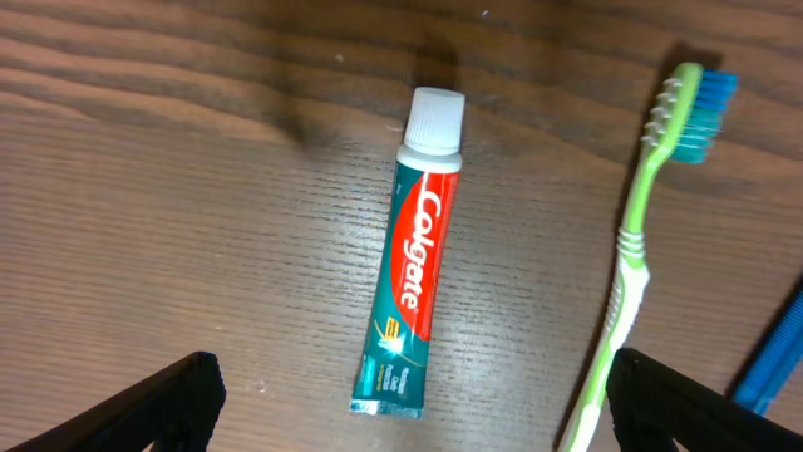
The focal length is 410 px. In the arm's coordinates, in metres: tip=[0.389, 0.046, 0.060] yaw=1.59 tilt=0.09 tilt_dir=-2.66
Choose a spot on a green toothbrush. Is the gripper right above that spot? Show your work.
Green toothbrush: at (681, 127)
Where the gripper would land: (408, 268)
Offset right in the picture ≈ 0.086 m
Offset up in the picture ≈ 0.049 m
Picture right, in the arm's axes = (cos(yaw), sin(yaw)) = (cos(1.59), sin(1.59)) = (-0.019, 1.000)
Picture up, in the arm's axes = (-sin(yaw), cos(yaw)) = (-1.000, -0.019)
Move = offset right · picture right + offset up · picture up = 0.086 · (-0.019, 1.000) + 0.049 · (-1.000, -0.019) = (-0.051, 0.085) m
New position = tip + move = (0.389, 0.046) + (-0.051, 0.085) = (0.338, 0.131) m
Length of the move = √((-0.051)² + 0.085²) = 0.099 m
Lined up (within 0.02 m)? 0.099 ≥ 0.02, so no
